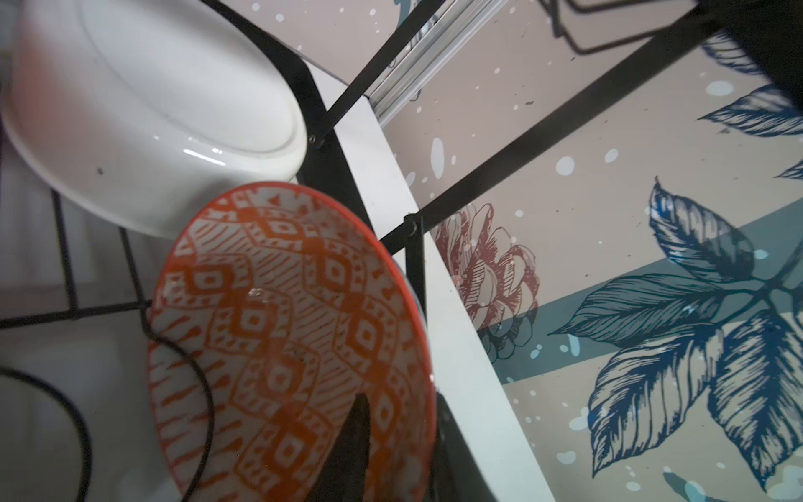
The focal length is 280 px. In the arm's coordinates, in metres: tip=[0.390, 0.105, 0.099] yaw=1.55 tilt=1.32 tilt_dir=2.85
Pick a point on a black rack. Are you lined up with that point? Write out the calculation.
Black rack: pixel (453, 485)
Spot straight below the gripper: (389, 410)
Gap right in the image ≈ -0.012 m, after correcting for the viewing angle (in raw pixels, the point is right of the landing spot)
Gap up in the image ≈ -0.021 m
Image right, in the arm's axes = (cos(yaw), sin(yaw)) = (cos(1.55), sin(1.55)) = (0.021, 1.000)
Image up, in the arm's axes = (-sin(yaw), cos(yaw)) = (-1.000, 0.021)
Move = gap right × image right + gap up × image up = -0.012 × (0.021, 1.000) + (-0.021) × (-1.000, 0.021) = (0.021, -0.012) m
Goal = tip + move = (0.390, 0.105) + (0.021, -0.012) = (0.411, 0.093) m
Distance to move = √(0.021² + (-0.012)²) = 0.024 m
Lined up (within 0.02 m)? 0.024 ≥ 0.02, so no
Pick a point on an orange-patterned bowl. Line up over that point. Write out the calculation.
Orange-patterned bowl: pixel (282, 258)
Spot straight below the gripper: (389, 410)
Gap right in the image ≈ -0.043 m
Gap up in the image ≈ 0.047 m
Image right, in the arm's axes = (cos(yaw), sin(yaw)) = (cos(1.55), sin(1.55)) = (0.021, 1.000)
Image up, in the arm's axes = (-sin(yaw), cos(yaw)) = (-1.000, 0.021)
Move = gap right × image right + gap up × image up = -0.043 × (0.021, 1.000) + 0.047 × (-1.000, 0.021) = (-0.048, -0.042) m
Goal = tip + move = (0.390, 0.105) + (-0.048, -0.042) = (0.342, 0.063) m
Distance to move = √((-0.048)² + (-0.042)²) = 0.064 m
Lined up to begin with (within 0.02 m)? 0.064 ≥ 0.02, so no
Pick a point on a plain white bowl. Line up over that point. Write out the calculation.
Plain white bowl: pixel (152, 112)
Spot straight below the gripper: (389, 410)
Gap right in the image ≈ -0.102 m
Gap up in the image ≈ 0.072 m
Image right, in the arm's axes = (cos(yaw), sin(yaw)) = (cos(1.55), sin(1.55)) = (0.021, 1.000)
Image up, in the arm's axes = (-sin(yaw), cos(yaw)) = (-1.000, 0.021)
Move = gap right × image right + gap up × image up = -0.102 × (0.021, 1.000) + 0.072 × (-1.000, 0.021) = (-0.074, -0.100) m
Goal = tip + move = (0.390, 0.105) + (-0.074, -0.100) = (0.316, 0.005) m
Distance to move = √((-0.074)² + (-0.100)²) = 0.124 m
Lined up to begin with (within 0.02 m)? 0.124 ≥ 0.02, so no
